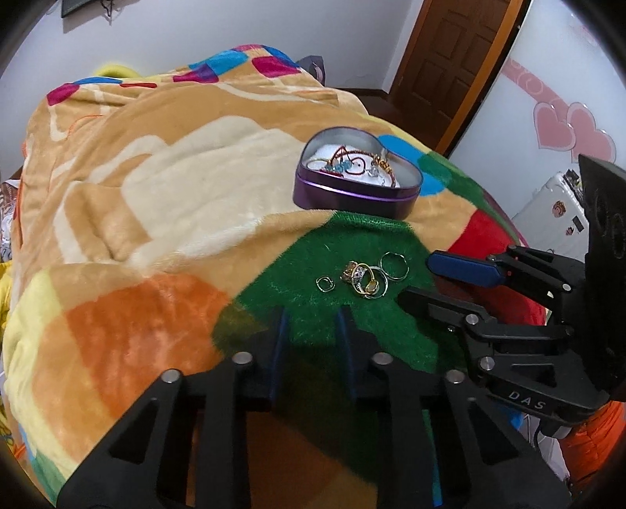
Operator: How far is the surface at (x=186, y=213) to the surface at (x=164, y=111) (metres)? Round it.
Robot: 0.15 metres.
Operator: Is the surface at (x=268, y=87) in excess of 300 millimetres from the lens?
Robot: Yes.
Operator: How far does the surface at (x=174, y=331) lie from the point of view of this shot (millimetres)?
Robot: 108 millimetres.
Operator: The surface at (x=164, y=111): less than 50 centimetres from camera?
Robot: Yes.
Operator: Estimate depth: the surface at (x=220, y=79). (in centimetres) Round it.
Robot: 48 centimetres.
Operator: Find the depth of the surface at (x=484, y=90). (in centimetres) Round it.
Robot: 67 centimetres.
